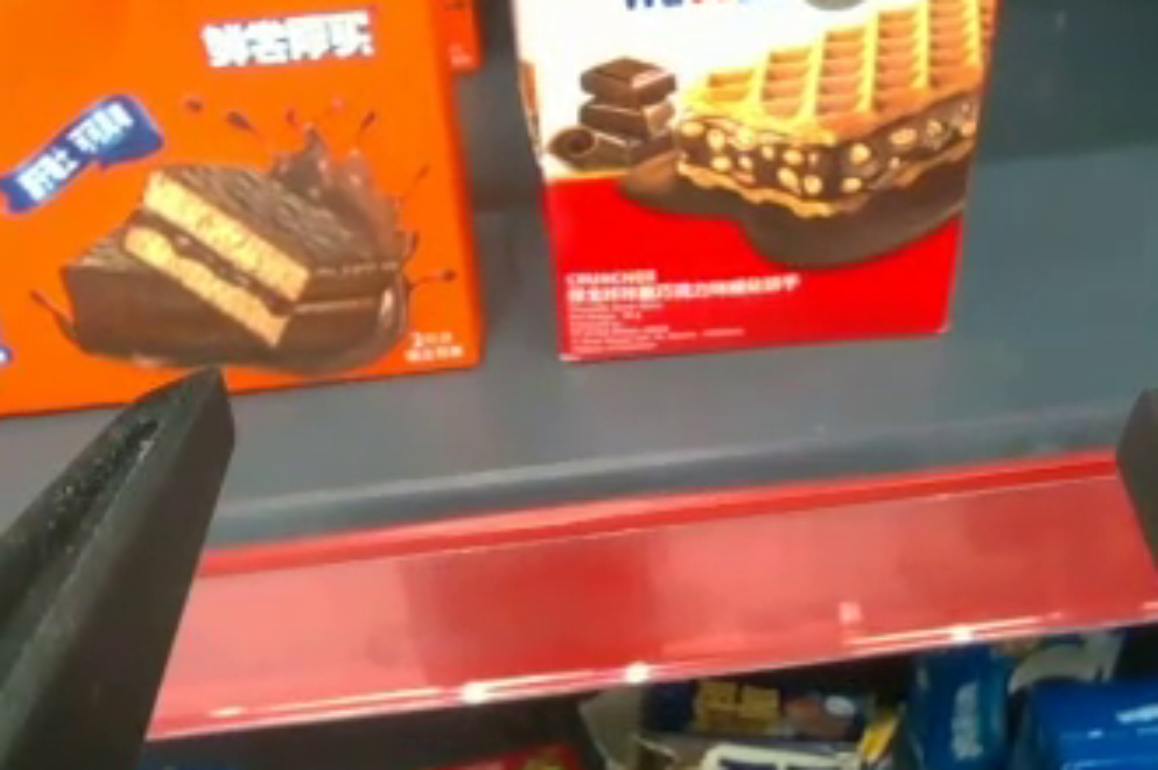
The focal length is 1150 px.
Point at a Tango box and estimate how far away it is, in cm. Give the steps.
Pixel: (760, 89)
Edge pixels: (523, 101), (984, 101)
Size in the image = 984 − 523 = 461 px
Real size ≈ 10.1 cm
Depth = focal length × real size ÷ size in the image = 1150 × 10.1 ÷ 461 = 25.2 cm
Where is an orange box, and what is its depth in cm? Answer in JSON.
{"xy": [26, 176], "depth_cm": 24.8}
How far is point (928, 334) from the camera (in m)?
0.292
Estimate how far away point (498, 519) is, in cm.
25.2
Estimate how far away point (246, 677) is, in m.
0.259
